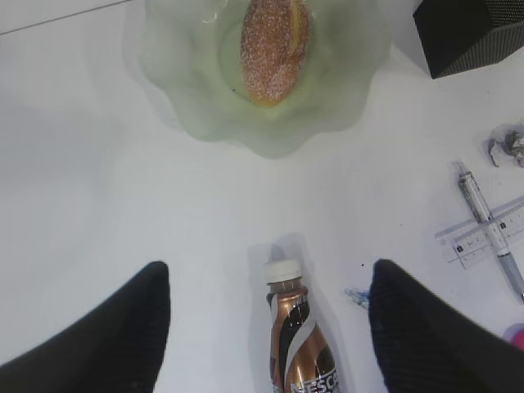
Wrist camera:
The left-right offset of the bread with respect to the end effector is 0.7cm to the right.
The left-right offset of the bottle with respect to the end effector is 3.0cm to the right.
